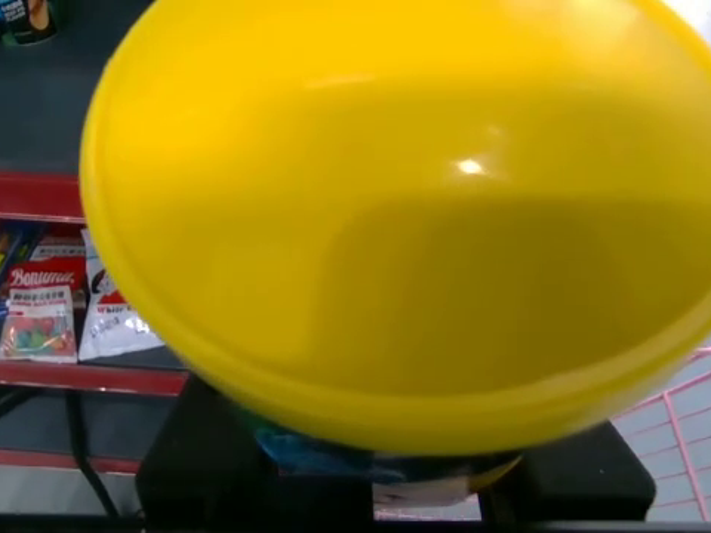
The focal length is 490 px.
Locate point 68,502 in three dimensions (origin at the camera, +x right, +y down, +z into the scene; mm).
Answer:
(-621, 511, 1004)

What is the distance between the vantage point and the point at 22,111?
1.325 ft

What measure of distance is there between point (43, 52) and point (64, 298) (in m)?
0.392

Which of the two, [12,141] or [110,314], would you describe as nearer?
[12,141]

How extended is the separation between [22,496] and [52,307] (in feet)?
1.897

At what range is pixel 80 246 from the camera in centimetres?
78.9

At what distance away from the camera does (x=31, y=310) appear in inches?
28.08

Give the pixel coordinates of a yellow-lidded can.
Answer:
[430, 208]

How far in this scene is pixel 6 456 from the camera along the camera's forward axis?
1008mm

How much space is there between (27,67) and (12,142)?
0.383 feet

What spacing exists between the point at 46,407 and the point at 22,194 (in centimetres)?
88.4

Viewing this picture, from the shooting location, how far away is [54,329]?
709mm

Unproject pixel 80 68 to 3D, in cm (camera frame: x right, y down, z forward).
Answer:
(-26.4, -18.9, 44.7)

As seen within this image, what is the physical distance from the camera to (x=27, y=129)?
38.9 centimetres

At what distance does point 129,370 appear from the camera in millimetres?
710

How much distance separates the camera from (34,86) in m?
0.425
